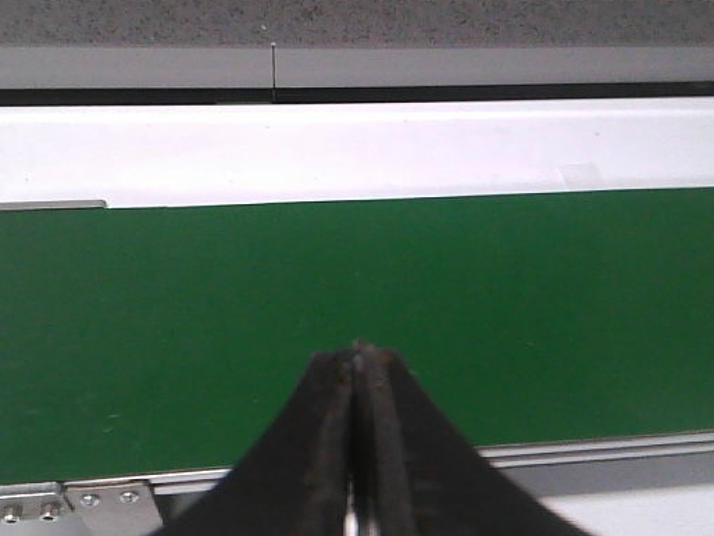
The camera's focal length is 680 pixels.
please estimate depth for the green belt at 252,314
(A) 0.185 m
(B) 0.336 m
(B) 0.336 m
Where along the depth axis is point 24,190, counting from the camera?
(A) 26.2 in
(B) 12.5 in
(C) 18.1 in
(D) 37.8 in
(C) 18.1 in
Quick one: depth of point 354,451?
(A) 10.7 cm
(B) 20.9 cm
(A) 10.7 cm
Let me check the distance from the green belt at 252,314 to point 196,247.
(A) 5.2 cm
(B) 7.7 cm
(A) 5.2 cm
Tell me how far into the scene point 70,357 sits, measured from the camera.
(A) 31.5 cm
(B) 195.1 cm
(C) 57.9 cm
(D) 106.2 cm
(A) 31.5 cm
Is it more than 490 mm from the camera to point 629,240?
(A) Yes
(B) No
(B) No
